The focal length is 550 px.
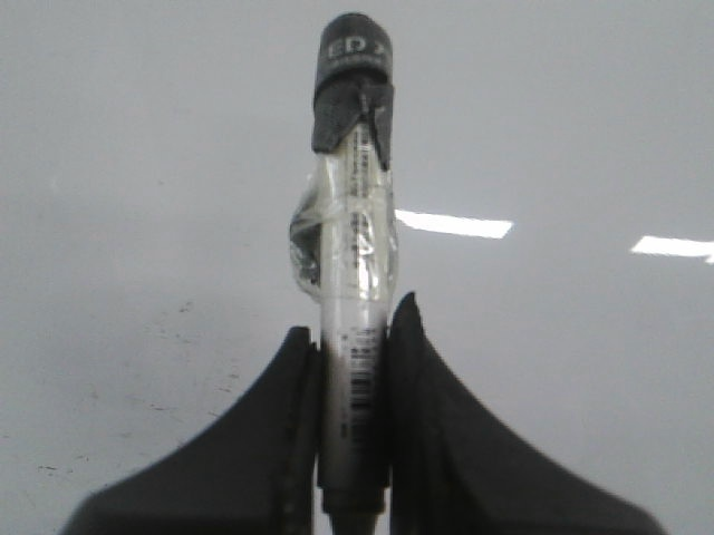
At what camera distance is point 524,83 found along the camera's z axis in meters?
0.29

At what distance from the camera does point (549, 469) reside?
70 mm

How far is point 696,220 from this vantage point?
30.0cm

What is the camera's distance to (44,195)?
26.5 cm

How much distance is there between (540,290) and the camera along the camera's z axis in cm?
29.0

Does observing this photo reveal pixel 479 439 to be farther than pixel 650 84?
No

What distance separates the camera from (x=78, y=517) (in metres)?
0.05

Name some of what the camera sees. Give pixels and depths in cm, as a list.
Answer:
- marker (355, 246): 11.6 cm

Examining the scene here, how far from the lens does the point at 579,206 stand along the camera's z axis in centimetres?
29.3

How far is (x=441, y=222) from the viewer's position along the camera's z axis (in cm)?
28.5

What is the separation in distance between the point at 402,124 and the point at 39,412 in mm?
227

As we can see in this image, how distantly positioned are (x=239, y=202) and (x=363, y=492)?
0.622 feet

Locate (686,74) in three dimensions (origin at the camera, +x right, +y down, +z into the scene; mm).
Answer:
(178, -92, 299)

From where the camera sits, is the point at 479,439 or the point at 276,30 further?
the point at 276,30

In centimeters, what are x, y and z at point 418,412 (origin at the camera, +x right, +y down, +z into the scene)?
(1.0, 2.7, 8.8)

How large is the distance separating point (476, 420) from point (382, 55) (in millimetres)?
83

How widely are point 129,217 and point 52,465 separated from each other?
124 millimetres
